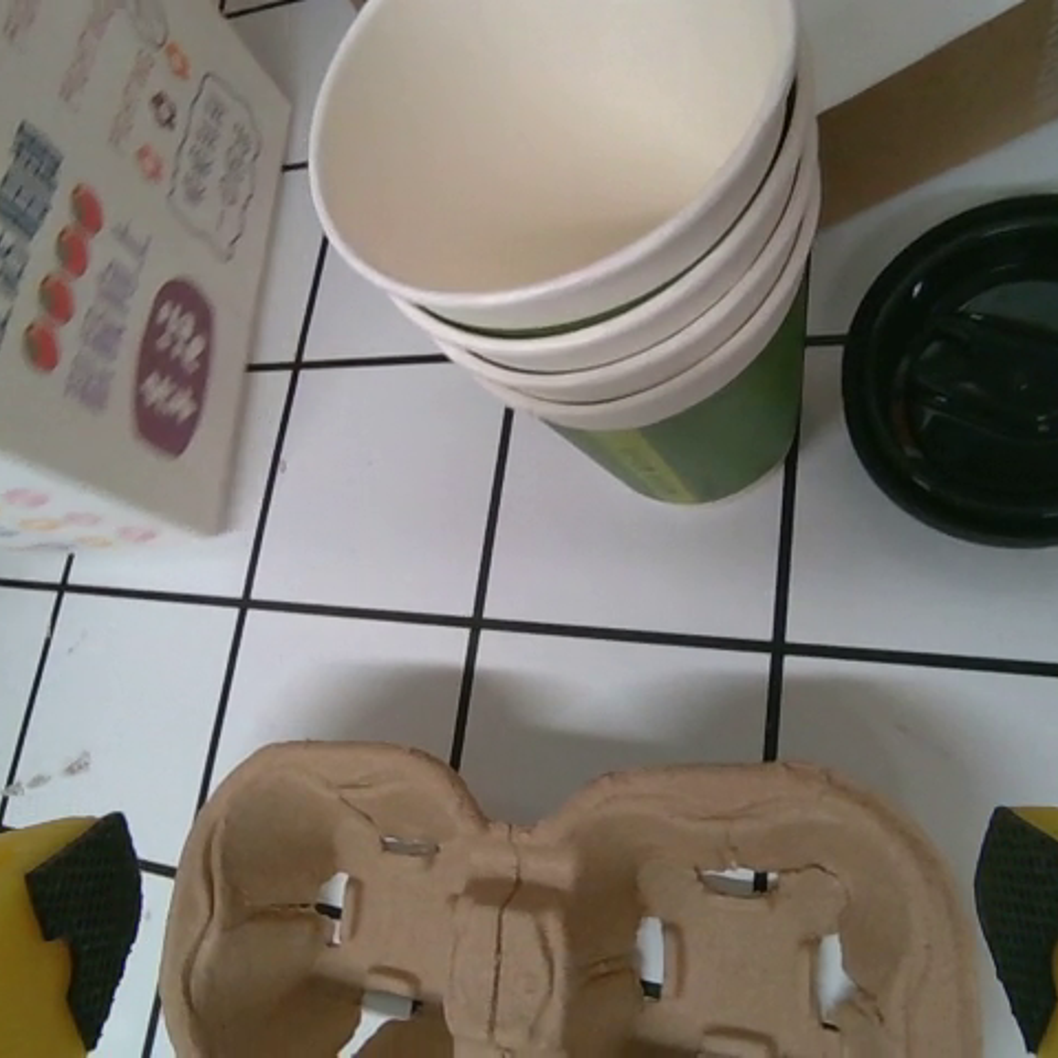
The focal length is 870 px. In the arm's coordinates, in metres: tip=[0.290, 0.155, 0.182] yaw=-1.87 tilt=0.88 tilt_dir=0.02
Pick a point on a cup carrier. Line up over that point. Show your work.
Cup carrier: at (360, 860)
Spot straight below the gripper: (757, 856)
Offset right in the image: about -0.130 m
Offset up in the image: about 0.001 m
Image right, in the arm's axes = (cos(yaw), sin(yaw)) = (cos(-1.87), sin(-1.87)) = (-0.295, -0.956)
Image up, in the arm's axes = (-sin(yaw), cos(yaw)) = (0.956, -0.295)
Move = offset right * image right + offset up * image up = -0.130 * (-0.295, -0.956) + 0.001 * (0.956, -0.295) = (0.039, 0.124) m
New position = tip + move = (0.290, 0.155) + (0.039, 0.124) = (0.329, 0.279) m
Distance to move = sqrt(0.039^2 + 0.124^2) = 0.130 m
Lined up before moving (within 0.02 m)? 0.130 >= 0.02, so no
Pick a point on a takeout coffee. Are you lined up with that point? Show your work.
Takeout coffee: at (1039, 364)
Spot straight below the gripper: (757, 856)
Offset right in the image: about 0.087 m
Offset up in the image: about 0.121 m
Image right, in the arm's axes = (cos(yaw), sin(yaw)) = (cos(-1.87), sin(-1.87)) = (-0.295, -0.956)
Image up, in the arm's axes = (-sin(yaw), cos(yaw)) = (0.956, -0.295)
Move = offset right * image right + offset up * image up = 0.087 * (-0.295, -0.956) + 0.121 * (0.956, -0.295) = (0.090, -0.119) m
New position = tip + move = (0.290, 0.155) + (0.090, -0.119) = (0.380, 0.036) m
Distance to move = sqrt(0.090^2 + (-0.119)^2) = 0.149 m
Lined up (within 0.02 m)? 0.149 >= 0.02, so no
